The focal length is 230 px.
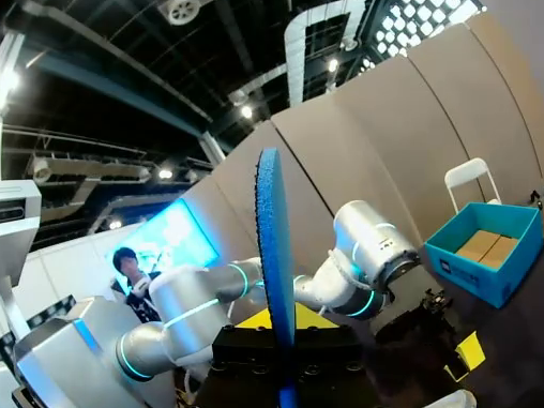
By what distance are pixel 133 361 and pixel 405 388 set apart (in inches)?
24.94

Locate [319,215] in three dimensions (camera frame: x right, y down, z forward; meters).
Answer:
(0.362, 0.088, 1.690)

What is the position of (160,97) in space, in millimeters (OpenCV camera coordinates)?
(-2381, -2266, 3977)

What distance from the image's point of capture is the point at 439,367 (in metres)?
0.321

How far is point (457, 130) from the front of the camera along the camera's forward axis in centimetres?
141.4

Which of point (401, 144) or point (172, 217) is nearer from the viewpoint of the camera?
point (401, 144)

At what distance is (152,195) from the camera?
566.5 centimetres

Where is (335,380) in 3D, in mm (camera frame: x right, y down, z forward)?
(21, 60, 57)

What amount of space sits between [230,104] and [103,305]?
6.070 metres

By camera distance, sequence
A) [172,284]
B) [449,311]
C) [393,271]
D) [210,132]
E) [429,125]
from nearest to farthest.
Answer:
[393,271] → [172,284] → [449,311] → [429,125] → [210,132]

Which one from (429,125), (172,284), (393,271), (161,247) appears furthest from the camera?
(161,247)

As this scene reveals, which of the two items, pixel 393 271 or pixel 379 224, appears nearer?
pixel 393 271

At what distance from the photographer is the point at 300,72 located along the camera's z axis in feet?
16.175

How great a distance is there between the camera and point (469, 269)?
427mm

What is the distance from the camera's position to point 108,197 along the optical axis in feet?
15.363

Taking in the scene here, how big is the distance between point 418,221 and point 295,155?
1.271 metres

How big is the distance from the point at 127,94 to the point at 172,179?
3.313 metres

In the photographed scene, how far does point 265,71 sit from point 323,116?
4.101 m

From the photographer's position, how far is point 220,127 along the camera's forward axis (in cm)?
578.9

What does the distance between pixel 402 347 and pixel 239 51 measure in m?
5.118

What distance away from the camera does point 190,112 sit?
16.881 feet

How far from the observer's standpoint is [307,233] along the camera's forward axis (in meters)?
1.758
